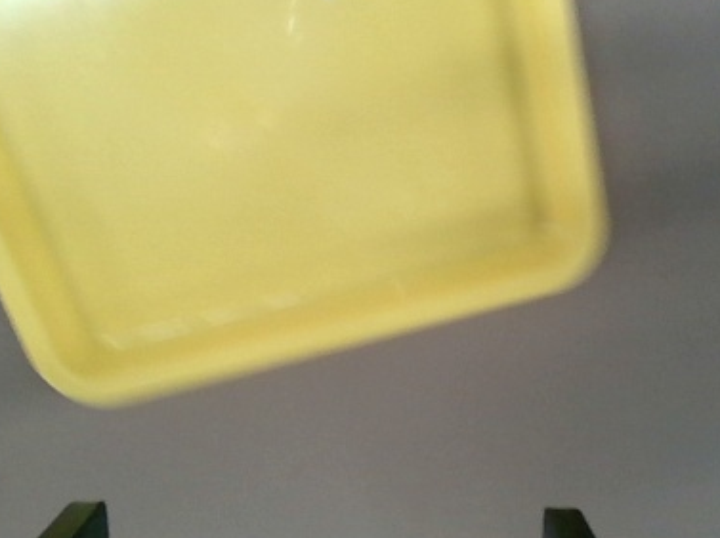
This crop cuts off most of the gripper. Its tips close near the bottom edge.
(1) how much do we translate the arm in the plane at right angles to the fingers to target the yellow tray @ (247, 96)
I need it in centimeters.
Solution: That's 6.0 cm left and 11.7 cm up.
